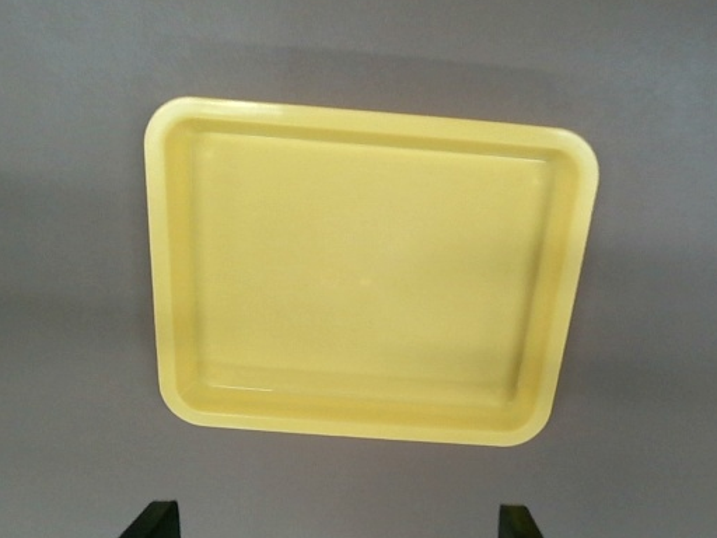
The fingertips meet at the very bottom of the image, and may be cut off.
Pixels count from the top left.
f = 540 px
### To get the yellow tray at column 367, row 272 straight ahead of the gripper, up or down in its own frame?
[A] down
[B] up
B

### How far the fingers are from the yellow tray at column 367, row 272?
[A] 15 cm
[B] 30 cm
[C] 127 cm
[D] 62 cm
B

